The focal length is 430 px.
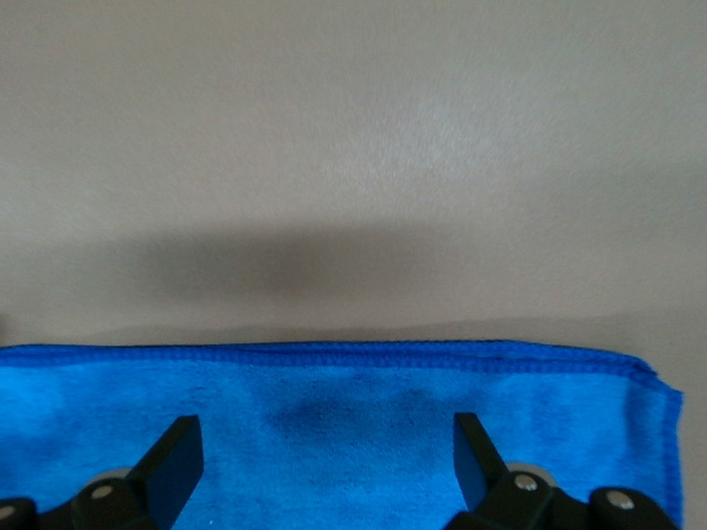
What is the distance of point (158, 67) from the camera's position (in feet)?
0.528

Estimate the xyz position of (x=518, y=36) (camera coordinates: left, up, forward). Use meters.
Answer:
(-0.060, 0.085, 0.157)

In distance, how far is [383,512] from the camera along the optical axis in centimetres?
18.1

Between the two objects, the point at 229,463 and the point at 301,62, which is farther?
the point at 229,463

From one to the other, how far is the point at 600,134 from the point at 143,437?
0.724 ft

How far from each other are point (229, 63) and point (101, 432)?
159 millimetres

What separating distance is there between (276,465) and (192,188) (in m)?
0.119

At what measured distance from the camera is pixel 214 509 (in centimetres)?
18.3

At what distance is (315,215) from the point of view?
168mm

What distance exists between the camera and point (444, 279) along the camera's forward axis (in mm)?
171

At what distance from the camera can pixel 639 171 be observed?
163 millimetres

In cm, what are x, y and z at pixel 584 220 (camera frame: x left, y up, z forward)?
(-8.9, 1.8, 16.6)

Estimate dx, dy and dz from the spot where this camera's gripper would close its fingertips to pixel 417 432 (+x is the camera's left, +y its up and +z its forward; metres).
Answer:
(-0.036, -0.009, 0.012)

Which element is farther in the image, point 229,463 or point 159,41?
point 229,463

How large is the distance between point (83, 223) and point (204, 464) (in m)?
0.111

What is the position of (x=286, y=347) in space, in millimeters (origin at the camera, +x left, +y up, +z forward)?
(28, -33, 173)

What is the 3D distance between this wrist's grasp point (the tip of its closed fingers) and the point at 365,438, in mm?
23

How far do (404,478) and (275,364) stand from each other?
0.239 ft

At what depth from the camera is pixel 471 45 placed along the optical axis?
0.158 metres

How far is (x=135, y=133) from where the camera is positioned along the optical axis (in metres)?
0.165

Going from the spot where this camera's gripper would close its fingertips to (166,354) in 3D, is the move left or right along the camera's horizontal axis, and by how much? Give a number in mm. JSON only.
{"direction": "left", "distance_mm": 67}

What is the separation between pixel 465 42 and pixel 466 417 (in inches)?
5.30

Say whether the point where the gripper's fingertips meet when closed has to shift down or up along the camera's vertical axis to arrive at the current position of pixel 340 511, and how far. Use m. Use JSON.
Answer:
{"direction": "down", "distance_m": 0.045}

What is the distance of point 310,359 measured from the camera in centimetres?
17.2
